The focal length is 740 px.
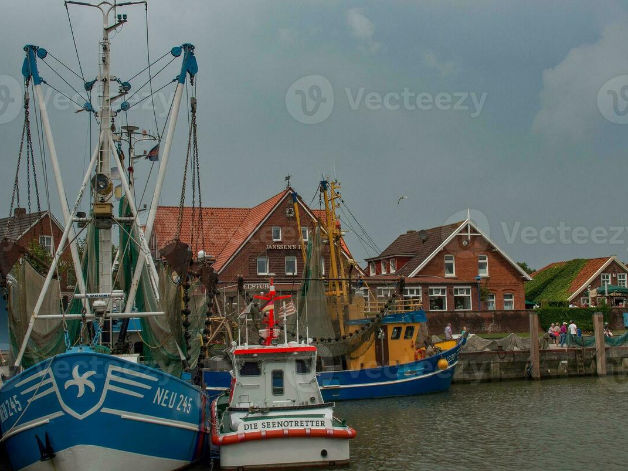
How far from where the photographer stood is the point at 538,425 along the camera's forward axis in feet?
76.8

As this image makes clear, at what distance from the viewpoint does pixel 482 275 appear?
55997 mm

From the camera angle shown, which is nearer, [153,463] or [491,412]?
[153,463]

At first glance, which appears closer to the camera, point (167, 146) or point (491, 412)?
point (167, 146)

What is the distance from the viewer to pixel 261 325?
107 ft

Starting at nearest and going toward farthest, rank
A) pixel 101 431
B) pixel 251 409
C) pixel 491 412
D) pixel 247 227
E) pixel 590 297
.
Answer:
1. pixel 101 431
2. pixel 251 409
3. pixel 491 412
4. pixel 247 227
5. pixel 590 297

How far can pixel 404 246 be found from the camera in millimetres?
61402

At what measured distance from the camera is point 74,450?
1422 centimetres

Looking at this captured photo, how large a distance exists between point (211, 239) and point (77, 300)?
3328 cm

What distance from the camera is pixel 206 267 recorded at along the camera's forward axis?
2363 centimetres

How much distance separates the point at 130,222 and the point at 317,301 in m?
14.1

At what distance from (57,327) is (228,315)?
17342 mm

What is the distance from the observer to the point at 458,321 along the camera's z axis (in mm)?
49948

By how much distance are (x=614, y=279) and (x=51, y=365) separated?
198 ft

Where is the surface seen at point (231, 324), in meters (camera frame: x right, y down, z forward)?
(-4.17, 4.49, 37.25)

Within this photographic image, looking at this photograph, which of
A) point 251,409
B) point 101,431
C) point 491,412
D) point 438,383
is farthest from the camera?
point 438,383

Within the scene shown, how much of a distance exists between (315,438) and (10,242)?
9.12 meters

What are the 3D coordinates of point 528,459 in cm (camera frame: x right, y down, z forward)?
(535, 560, 1853)

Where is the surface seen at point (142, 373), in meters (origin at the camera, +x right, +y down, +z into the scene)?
(-3.46, 2.77, 14.83)

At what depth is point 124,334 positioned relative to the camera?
60.9ft

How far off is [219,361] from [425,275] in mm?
26527

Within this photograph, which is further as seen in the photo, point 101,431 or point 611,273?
point 611,273

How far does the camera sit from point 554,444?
2036 centimetres
